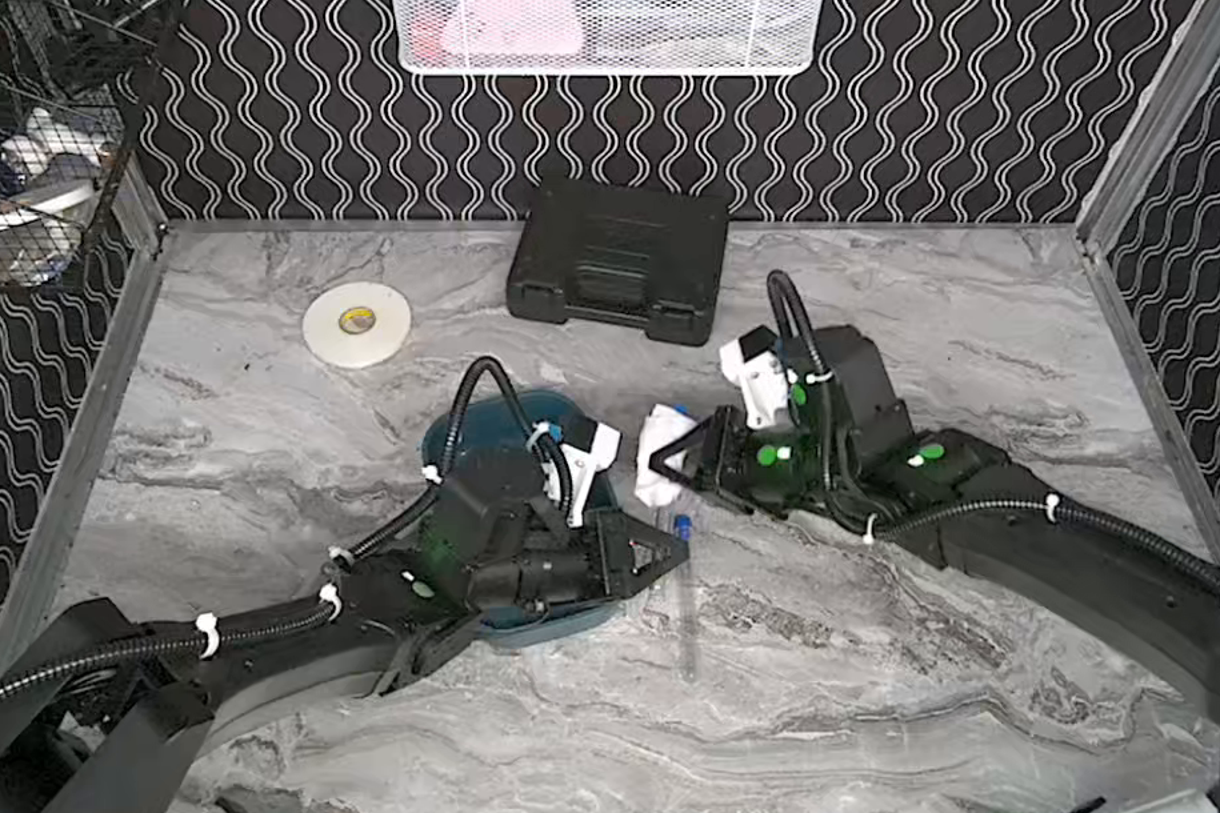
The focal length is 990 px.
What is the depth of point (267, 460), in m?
1.02
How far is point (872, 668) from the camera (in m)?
0.89
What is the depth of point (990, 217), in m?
1.26
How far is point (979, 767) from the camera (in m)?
0.84
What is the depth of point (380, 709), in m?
0.87
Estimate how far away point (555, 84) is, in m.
1.13
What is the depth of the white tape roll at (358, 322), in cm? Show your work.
Endpoints: (313, 300), (402, 345)
Real span: about 12.0 cm
Apparent span = sqrt((402 - 313)^2 + (345 - 300)^2) = 100 px
Depth = focal length * real span / apparent span = 990 * 12.0 / 100 = 118.8 cm
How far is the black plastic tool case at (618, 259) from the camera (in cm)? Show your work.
Endpoints: (515, 243), (721, 275)
Real span: about 23.6 cm
Apparent span = sqrt((721 - 515)^2 + (275 - 243)^2) = 208 px
Depth = focal length * real span / apparent span = 990 * 23.6 / 208 = 112.3 cm
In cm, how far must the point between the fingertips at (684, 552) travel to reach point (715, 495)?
8.5
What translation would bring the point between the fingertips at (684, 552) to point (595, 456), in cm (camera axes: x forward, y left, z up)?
-2.4, 7.3, 8.1
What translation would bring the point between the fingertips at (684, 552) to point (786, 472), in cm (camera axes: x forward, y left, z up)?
-8.2, -6.4, 7.6
